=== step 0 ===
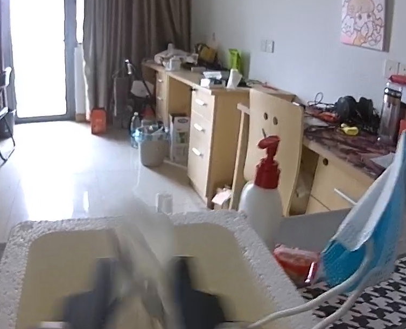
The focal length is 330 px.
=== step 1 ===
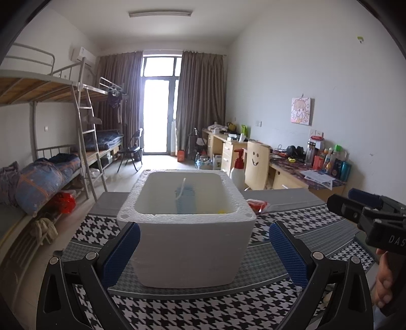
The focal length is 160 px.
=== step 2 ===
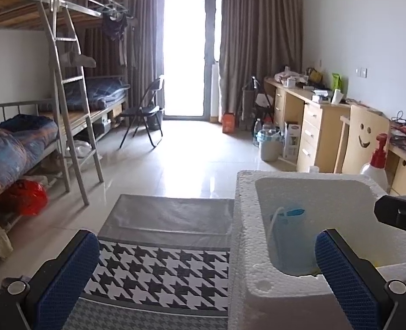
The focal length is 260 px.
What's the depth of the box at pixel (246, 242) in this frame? I'd estimate 18 centimeters.
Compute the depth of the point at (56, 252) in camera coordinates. Looks like 130 centimeters.
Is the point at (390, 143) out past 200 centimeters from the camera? Nope.
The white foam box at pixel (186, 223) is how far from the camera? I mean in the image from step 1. Roughly 17 centimeters from the viewpoint.
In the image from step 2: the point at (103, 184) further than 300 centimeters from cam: Nope.
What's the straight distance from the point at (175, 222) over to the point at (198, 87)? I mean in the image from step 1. Somewhere around 383 centimeters.
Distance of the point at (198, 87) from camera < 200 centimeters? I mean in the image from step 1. Nope.
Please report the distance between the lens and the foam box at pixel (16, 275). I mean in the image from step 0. 16 centimeters, roughly.
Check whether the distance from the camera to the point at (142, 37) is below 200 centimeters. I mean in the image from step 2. Nope.
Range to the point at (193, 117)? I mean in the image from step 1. Its depth is about 354 centimeters.
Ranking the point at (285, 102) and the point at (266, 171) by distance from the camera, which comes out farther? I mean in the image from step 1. Looks like the point at (285, 102).
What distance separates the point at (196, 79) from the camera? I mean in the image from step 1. Approximately 321 centimeters.
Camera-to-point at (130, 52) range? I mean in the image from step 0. Maybe 344 centimeters.
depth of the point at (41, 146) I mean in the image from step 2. It's 144 centimeters away.
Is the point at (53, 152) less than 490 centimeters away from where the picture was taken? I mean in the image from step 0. Yep.
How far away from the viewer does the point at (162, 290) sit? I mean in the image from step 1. 21 centimeters, roughly.
